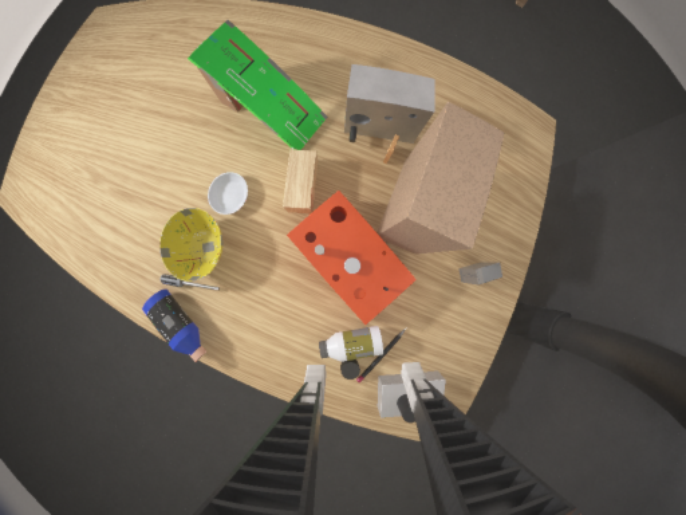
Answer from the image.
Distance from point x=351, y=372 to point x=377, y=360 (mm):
52
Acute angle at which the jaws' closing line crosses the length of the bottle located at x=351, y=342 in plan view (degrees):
9
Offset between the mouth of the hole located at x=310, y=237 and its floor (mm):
19
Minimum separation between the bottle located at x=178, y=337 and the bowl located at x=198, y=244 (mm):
48
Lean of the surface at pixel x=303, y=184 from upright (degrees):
90
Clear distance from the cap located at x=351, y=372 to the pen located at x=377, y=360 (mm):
9
